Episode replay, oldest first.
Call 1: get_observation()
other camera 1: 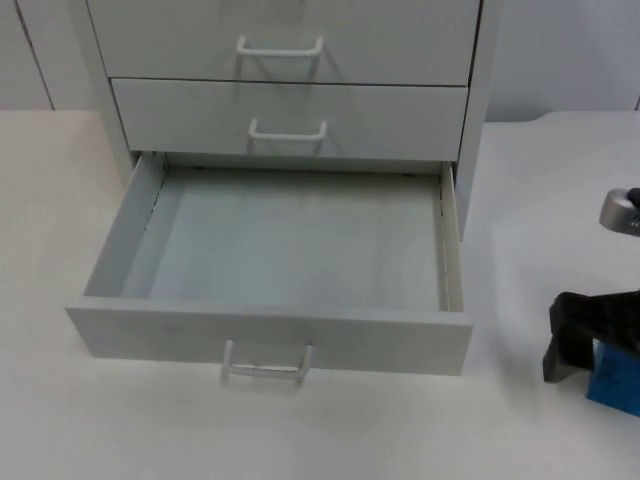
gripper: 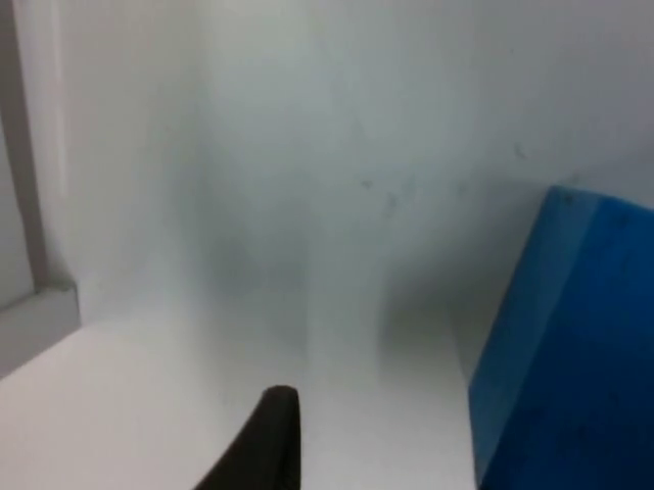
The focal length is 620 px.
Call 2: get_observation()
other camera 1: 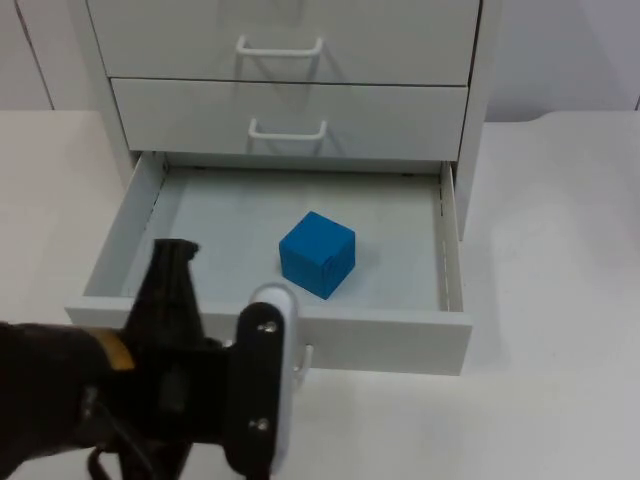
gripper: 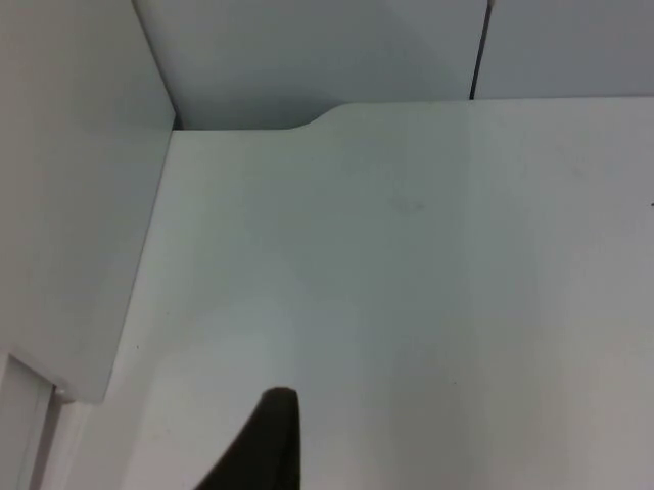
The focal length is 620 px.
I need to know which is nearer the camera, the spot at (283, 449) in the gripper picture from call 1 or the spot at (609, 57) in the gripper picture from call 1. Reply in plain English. The spot at (283, 449) in the gripper picture from call 1, I think.
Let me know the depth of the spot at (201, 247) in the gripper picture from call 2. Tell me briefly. Maybe 0.484 m.
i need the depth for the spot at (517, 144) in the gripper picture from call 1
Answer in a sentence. The depth is 0.129 m.
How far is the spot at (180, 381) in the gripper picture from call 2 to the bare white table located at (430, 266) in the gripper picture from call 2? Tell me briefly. Estimated: 0.197 m.
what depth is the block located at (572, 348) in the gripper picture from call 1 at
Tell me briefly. Around 0.093 m.
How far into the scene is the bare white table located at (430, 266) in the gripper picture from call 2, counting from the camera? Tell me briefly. Somewhere near 0.462 m.
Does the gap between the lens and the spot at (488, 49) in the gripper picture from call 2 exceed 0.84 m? no
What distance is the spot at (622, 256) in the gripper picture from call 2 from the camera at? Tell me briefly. About 0.456 m from the camera.
